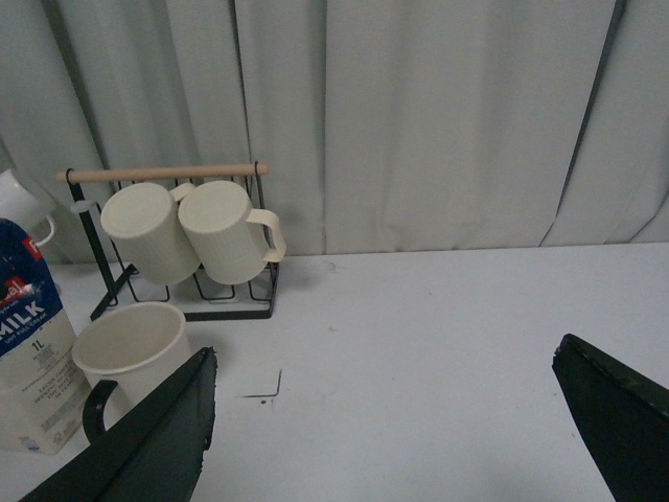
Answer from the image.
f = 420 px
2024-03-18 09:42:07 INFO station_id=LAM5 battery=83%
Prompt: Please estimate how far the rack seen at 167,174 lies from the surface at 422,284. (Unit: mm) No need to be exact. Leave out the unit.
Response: 357

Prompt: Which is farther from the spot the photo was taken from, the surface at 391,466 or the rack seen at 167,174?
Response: rack seen at 167,174

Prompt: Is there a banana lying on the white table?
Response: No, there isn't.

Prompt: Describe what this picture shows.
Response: A white table in front of a pale grey curtain holds a milk carton, a white mug with a dark handle, and a rack with more pale mugs, with two dark gripper fingers at the edges.

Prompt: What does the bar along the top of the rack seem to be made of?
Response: Wood

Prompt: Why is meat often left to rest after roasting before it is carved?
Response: Resting helps the meat hold on to its juices when it is cut.

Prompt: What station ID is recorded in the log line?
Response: The station ID is LAM5.

